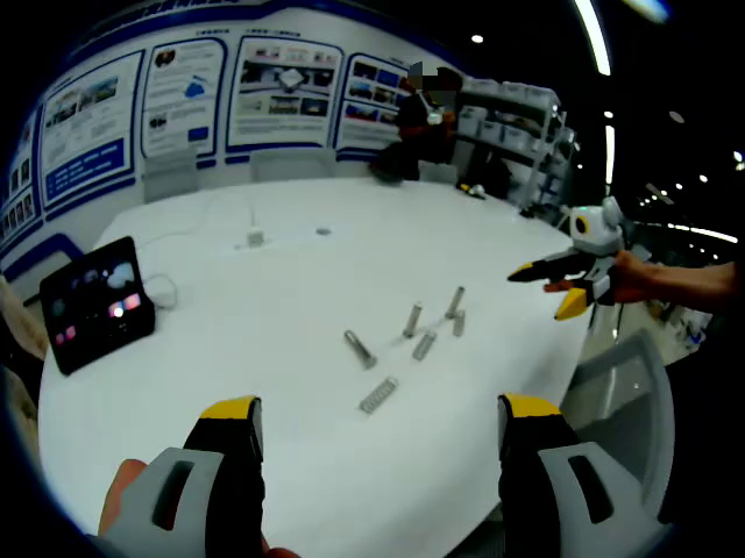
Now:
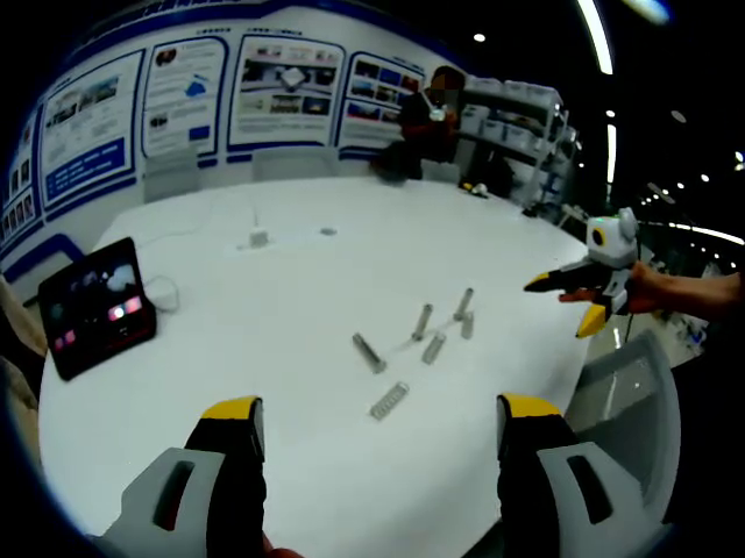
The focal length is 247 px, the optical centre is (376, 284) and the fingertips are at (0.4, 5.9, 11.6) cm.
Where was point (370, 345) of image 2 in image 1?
[362, 341]
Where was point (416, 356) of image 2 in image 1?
[406, 352]
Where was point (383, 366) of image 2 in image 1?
[373, 362]
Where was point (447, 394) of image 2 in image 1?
[437, 390]
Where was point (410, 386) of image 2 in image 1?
[399, 381]
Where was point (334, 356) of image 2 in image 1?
[326, 352]
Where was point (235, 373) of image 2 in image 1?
[231, 370]
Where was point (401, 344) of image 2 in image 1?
[391, 341]
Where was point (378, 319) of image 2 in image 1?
[371, 316]
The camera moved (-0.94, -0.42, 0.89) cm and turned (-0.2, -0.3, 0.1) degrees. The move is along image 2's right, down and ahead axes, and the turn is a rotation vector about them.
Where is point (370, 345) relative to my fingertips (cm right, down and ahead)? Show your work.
Match in image 1: (362, 341)
Lens distortion: small
With the camera's turn undone = (362, 341) rotated by (0.2, 0.3, -0.1) degrees = (363, 340)
Shift in x = 363 - 370 = -7 px, too small to triangulate
Depth by eye ~ 31.4 cm
Right of the camera = (x - centre x) * depth / focal length = (370 - 376) * 31.4 / 247 = -0.8 cm
Down from the camera = (y - centre y) * depth / focal length = (345 - 284) * 31.4 / 247 = 7.8 cm
Offset = (right, down, depth) - fingertips = (-0.8, 7.8, 31.4) - (0.4, 5.9, 11.6) = (-1.2, 1.9, 19.8) cm
Would closing now pinch that exact spot? no
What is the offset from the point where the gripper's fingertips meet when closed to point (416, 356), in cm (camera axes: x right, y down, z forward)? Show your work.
Match in image 1: (406, 352)
Lens distortion: small
With the camera's turn undone = (406, 352) rotated by (0.2, 0.3, -0.1) degrees = (407, 351)
Shift in x = 407 - 416 = -9 px, too small to triangulate
Depth by eye ~ 31.0 cm
Right of the camera ~ 5.2 cm
Down from the camera ~ 9.3 cm
Offset = (right, down, depth) - fingertips = (5.2, 9.3, 31.0) - (0.4, 5.9, 11.6) = (4.8, 3.4, 19.4) cm
Would closing now pinch that exact spot? no
